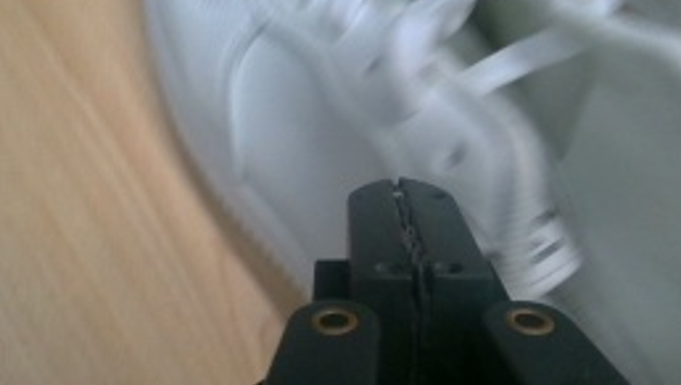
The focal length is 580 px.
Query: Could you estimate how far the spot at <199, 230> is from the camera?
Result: Looks like 7.6 in.
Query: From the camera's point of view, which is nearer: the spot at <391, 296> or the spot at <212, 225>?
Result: The spot at <391, 296>, I think.
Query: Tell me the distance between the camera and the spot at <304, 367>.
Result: The camera is 2.5 in from the spot at <304, 367>.
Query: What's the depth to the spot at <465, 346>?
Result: Around 3.0 in.
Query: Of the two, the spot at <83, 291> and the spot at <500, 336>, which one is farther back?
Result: The spot at <83, 291> sits farther back.
